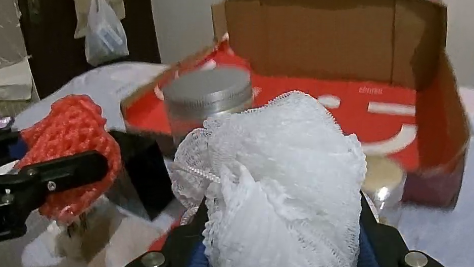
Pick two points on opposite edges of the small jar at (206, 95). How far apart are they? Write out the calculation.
Real size ≈ 5.7 cm
Opposite edges: (167, 116), (249, 74)
Size in the image = sqrt((249 - 167)^2 + (116 - 74)^2) = 92 px
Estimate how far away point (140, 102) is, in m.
0.353
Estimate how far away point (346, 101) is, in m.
0.427
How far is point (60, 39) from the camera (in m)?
1.070
